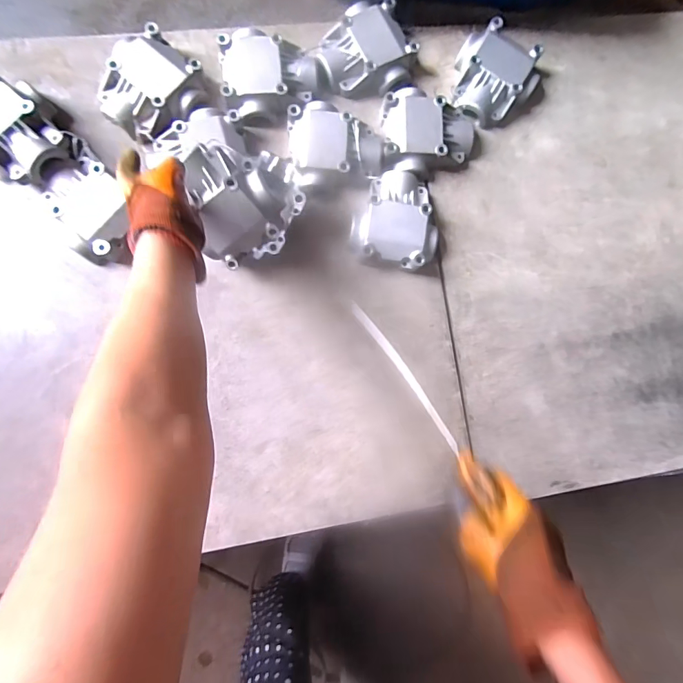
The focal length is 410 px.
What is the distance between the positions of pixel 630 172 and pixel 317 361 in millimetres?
635

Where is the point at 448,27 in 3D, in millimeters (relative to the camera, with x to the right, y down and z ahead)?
(184, -543, 702)

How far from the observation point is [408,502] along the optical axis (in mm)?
665

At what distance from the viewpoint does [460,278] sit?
2.165ft

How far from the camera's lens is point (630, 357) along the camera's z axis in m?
0.68

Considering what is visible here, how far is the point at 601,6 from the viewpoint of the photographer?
75.0 centimetres

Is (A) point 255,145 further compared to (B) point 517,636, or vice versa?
(A) point 255,145

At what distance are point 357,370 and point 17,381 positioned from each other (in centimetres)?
49.7

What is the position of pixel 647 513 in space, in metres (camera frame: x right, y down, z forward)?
(0.874, 0.492, 1.163)

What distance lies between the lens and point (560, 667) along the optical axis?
0.951 feet

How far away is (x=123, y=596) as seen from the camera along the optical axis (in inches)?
6.02

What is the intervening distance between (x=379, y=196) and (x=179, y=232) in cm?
34.1

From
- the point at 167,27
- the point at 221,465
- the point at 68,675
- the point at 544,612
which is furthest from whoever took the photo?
the point at 167,27

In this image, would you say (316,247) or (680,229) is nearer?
(316,247)

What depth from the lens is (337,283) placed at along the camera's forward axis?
0.64 m

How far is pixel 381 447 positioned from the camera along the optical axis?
0.66 m

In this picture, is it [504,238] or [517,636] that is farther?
[504,238]

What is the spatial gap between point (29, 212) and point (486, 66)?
0.74 m

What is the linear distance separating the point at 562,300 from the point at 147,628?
2.293 feet

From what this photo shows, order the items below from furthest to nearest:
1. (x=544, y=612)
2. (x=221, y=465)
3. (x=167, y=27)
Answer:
(x=167, y=27), (x=221, y=465), (x=544, y=612)

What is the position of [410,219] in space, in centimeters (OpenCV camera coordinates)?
(10.5, -18.6, 62.1)

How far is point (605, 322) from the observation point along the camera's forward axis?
2.239 ft

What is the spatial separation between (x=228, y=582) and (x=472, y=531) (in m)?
0.86
